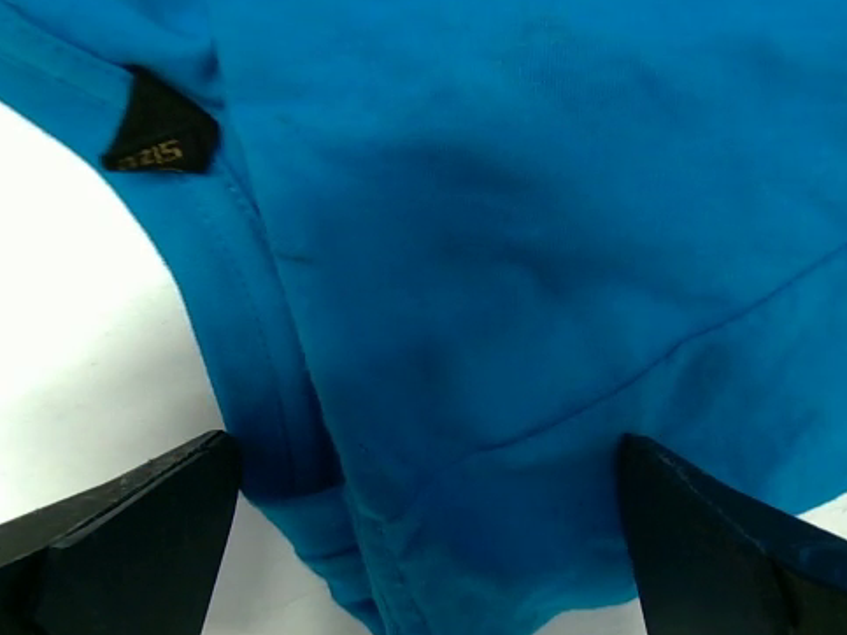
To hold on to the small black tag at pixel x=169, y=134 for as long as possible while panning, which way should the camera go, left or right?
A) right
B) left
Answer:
B
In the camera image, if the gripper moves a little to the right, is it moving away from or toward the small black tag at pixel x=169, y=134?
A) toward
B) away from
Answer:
B
